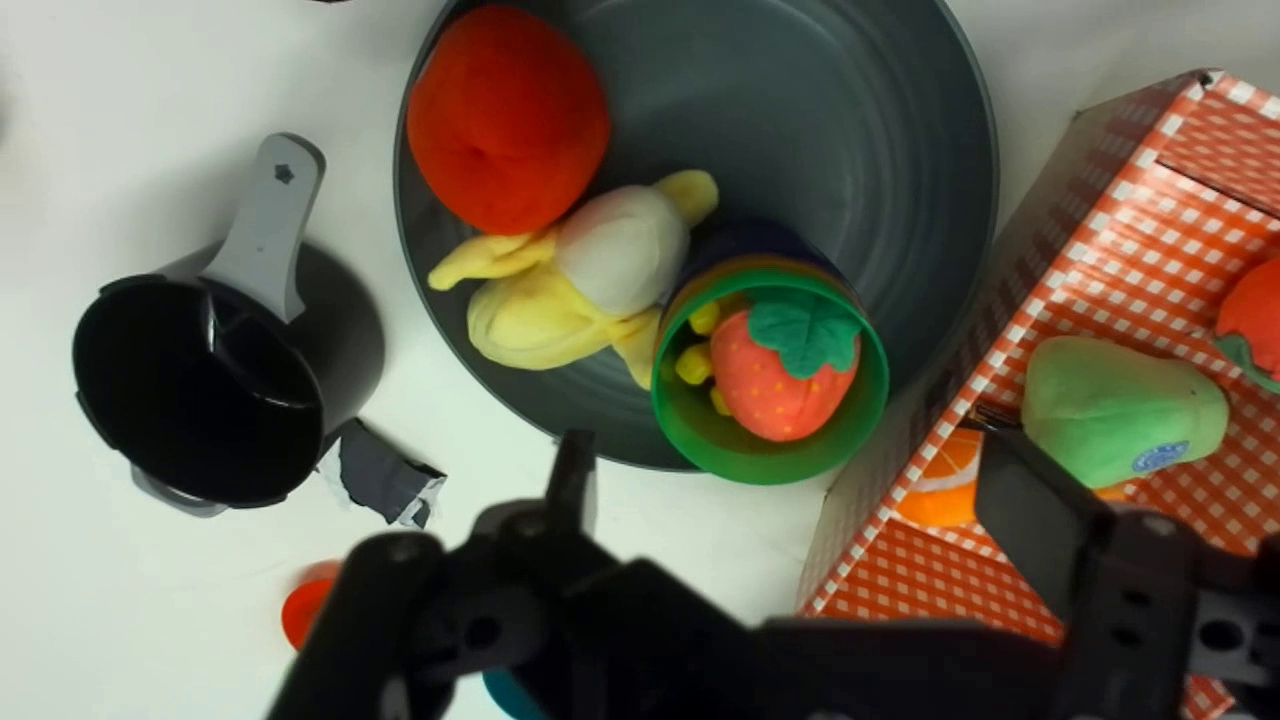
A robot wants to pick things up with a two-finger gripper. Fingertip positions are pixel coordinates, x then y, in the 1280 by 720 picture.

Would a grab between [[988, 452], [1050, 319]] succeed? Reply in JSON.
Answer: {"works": false, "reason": "misses"}

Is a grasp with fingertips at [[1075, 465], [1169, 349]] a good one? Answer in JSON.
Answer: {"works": true}

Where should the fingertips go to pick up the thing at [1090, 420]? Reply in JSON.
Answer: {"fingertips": [[1079, 473], [1169, 342]]}

